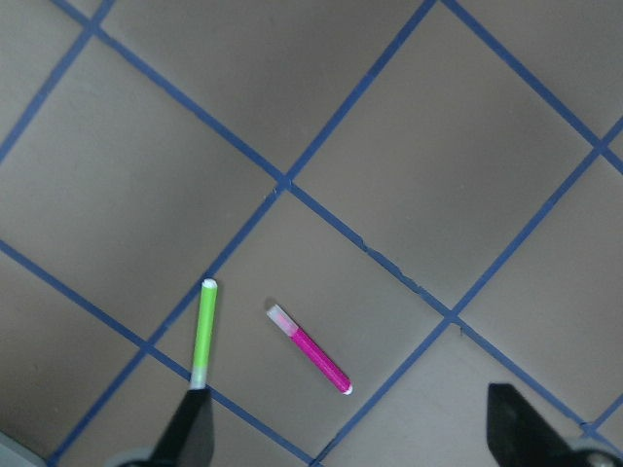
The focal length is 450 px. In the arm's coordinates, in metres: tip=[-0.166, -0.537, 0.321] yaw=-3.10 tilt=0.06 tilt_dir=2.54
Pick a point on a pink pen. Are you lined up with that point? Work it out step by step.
Pink pen: at (309, 348)
Going straight down, the gripper lands at: (311, 243)
Error right in the image ≈ -0.006 m
Error up in the image ≈ -0.117 m
Image right, in the arm's axes = (cos(yaw), sin(yaw)) = (cos(-3.10), sin(-3.10)) = (-0.999, -0.042)
Image up, in the arm's axes = (-sin(yaw), cos(yaw)) = (0.042, -0.999)
Move = error right · image right + error up · image up = -0.006 · (-0.999, -0.042) + (-0.117) · (0.042, -0.999) = (0.001, 0.117) m
New position = tip + move = (-0.166, -0.537) + (0.001, 0.117) = (-0.165, -0.420) m
Length of the move = √(0.001² + 0.117²) = 0.117 m
Lined up (within 0.02 m)? 0.117 ≥ 0.02, so no
